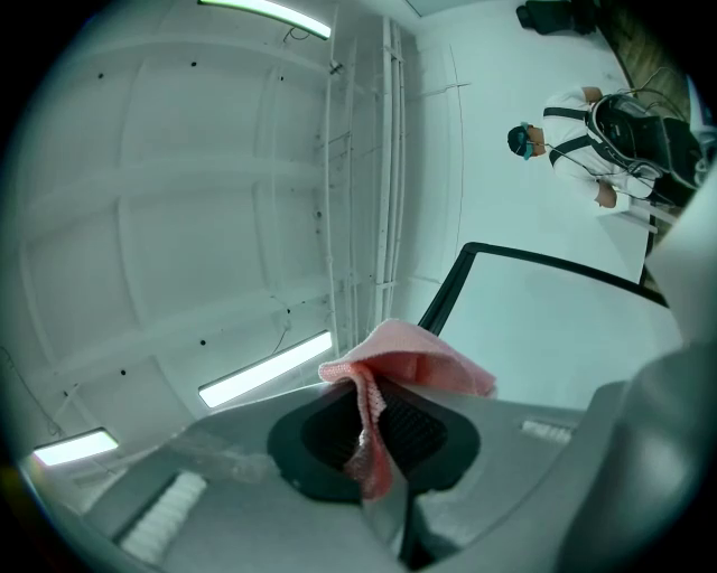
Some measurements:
[INFO] viewer distance to pixel (322, 162): 1.91 m
[INFO] depth to pixel (308, 244): 2.15 m
[INFO] distance camera to pixel (512, 307): 0.13 m
[INFO] pixel (292, 283) z distance from camera: 2.09 m
[INFO] estimated depth of pixel (272, 306): 1.92 m
[INFO] camera-to-pixel (357, 291) distance: 2.37 m
[INFO] pixel (338, 318) distance from viewpoint: 2.54 m
